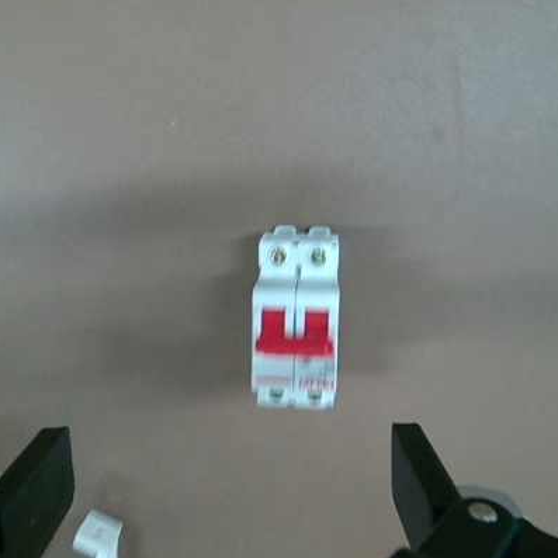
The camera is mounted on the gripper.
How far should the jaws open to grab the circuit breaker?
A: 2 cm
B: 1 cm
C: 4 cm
C
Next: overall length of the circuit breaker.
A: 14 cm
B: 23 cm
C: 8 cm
C
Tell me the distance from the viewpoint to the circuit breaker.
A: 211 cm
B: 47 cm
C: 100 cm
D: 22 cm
D
